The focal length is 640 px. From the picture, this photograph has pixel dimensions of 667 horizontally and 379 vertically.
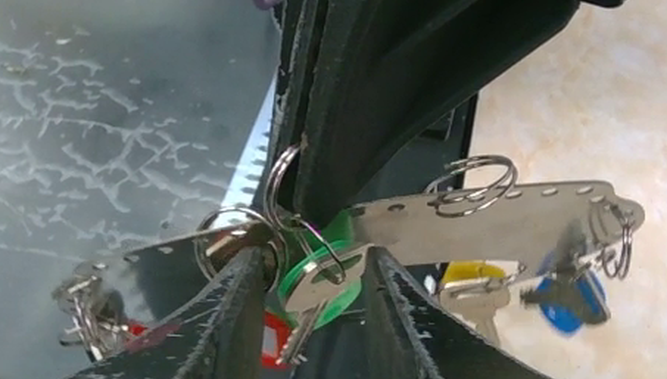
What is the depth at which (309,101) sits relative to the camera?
0.426 ft

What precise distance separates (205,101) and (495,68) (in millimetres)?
292

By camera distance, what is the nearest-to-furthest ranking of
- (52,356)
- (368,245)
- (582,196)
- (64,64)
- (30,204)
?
(368,245), (582,196), (52,356), (30,204), (64,64)

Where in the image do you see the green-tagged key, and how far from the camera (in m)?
(324, 277), 0.149 m

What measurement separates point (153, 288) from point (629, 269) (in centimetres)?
28.0

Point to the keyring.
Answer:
(473, 208)

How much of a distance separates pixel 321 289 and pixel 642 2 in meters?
0.426

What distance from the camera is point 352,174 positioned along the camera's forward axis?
0.464ft

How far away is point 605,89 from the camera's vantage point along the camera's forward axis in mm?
422

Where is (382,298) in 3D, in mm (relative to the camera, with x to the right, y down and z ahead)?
(9, 19, 114)

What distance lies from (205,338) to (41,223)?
1.004ft

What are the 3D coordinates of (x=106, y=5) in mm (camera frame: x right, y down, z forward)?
(-165, -134, 458)

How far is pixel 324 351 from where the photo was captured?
32.1 cm

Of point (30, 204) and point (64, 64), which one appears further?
point (64, 64)

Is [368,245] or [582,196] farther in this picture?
[582,196]

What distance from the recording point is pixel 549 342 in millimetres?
328

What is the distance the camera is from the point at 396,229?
17.0 centimetres

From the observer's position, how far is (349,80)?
12.5cm

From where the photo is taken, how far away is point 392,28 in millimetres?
127
